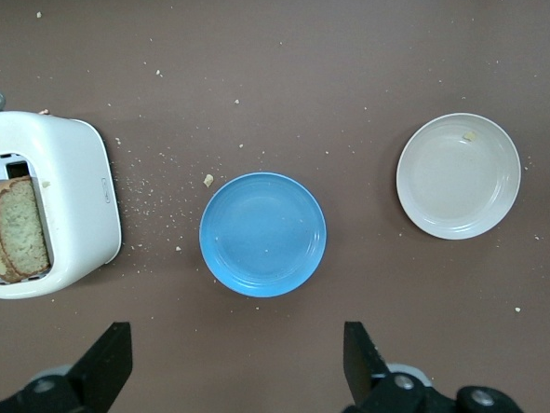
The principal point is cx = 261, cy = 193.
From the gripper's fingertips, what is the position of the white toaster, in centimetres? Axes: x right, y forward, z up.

-28.4, 24.5, 11.8

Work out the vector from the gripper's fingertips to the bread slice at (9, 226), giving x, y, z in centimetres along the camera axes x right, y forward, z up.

-25.7, 21.4, 2.8

